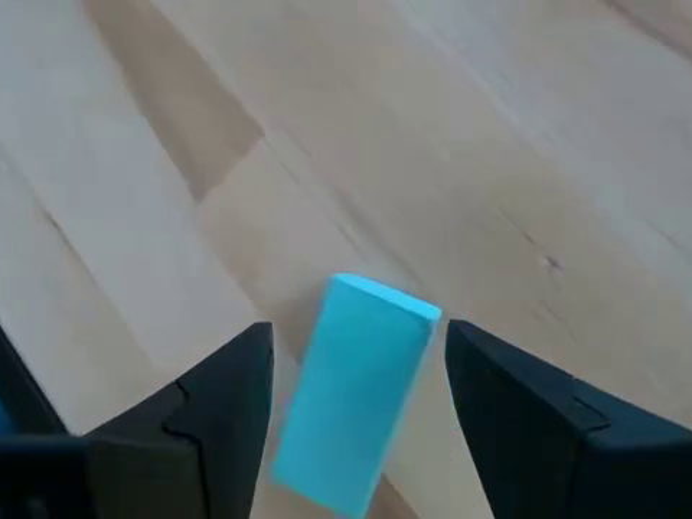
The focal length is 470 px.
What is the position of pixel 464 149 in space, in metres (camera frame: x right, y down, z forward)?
(0.031, -0.029, 0.125)

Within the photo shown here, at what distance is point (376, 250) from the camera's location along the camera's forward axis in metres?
0.13

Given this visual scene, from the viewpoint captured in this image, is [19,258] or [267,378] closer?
[267,378]

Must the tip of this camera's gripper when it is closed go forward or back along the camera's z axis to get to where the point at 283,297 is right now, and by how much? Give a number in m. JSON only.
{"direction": "forward", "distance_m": 0.034}

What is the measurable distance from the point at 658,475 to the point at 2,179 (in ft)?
0.71

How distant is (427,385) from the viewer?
133mm

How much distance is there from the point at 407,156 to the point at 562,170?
0.04 m

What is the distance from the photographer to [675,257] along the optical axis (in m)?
0.11

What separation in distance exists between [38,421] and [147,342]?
63mm

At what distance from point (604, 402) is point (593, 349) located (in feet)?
0.19

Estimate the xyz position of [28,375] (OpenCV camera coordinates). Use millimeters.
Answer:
(-126, 46, 178)

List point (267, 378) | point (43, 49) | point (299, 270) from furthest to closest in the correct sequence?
point (43, 49), point (299, 270), point (267, 378)

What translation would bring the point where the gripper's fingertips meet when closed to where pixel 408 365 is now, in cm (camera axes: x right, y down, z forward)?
(1.1, 0.8, 0.9)

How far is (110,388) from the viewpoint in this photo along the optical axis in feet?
0.55

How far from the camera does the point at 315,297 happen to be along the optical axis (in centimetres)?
14.1

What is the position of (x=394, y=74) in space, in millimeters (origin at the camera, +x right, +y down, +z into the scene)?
(13, -51, 130)

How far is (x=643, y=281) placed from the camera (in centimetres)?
11.6

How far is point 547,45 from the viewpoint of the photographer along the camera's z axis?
0.12 meters

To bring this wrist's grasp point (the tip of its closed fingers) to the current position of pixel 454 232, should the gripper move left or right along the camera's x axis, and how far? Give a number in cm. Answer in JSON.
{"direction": "right", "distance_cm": 2.4}

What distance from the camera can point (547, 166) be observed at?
120 millimetres

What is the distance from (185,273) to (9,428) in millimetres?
102

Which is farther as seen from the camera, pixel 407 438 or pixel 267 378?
pixel 407 438

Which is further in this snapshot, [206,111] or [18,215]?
[18,215]

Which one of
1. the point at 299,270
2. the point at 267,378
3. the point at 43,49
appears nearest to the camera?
the point at 267,378

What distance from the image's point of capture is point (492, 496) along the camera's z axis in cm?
8.5

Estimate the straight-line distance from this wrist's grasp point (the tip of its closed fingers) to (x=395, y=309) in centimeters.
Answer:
1.3

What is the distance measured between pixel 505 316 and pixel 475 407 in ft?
0.14
